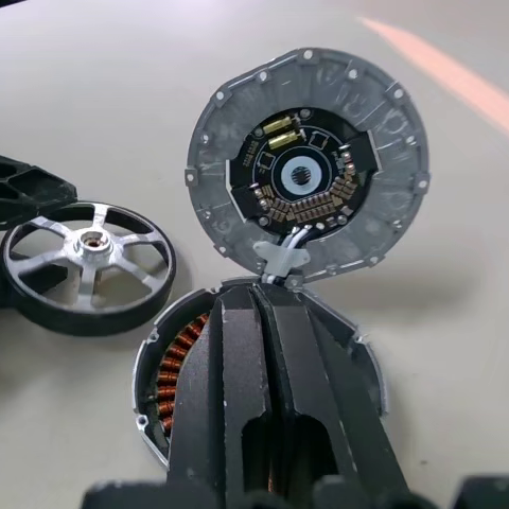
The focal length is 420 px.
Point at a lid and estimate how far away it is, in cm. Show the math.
Pixel: (309, 177)
Opposite edges: (191, 195), (424, 133)
Apparent span = √((424 − 191)² + (195 − 133)²) = 241 px
Physical span ≈ 9.0 cm
Depth = focal length × physical span ÷ apparent span = 420 × 9.0 ÷ 241 = 15.7 cm
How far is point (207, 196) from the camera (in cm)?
17.5
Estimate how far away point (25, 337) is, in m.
0.204
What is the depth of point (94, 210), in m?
0.224
